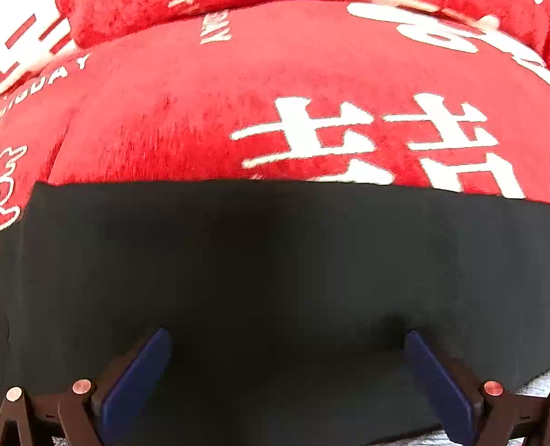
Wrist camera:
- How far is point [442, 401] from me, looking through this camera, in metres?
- It's about 0.065 m away.
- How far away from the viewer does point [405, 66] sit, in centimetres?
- That's 20.1 cm.
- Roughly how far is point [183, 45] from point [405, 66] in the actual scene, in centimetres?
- That's roughly 22.6 cm.
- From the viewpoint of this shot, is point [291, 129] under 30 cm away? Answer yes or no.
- Yes.
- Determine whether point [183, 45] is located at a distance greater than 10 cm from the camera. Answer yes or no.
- Yes.
